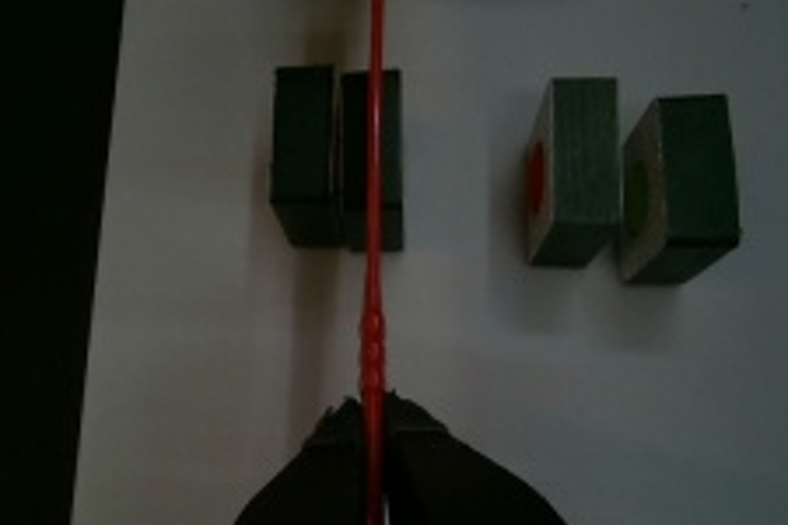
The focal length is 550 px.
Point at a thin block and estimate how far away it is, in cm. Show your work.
Position in the image: (302, 201)
Endpoints: (276, 158), (332, 156)
Span in pixels = sqrt((332 - 276)^2 + (158 - 156)^2) = 56 px
Physical span: about 1.6 cm
Depth = focal length * physical span / span in pixels = 550 * 1.6 / 56 = 15.7 cm
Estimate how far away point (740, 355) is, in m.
0.164
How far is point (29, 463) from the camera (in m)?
0.183
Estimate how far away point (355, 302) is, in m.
0.179
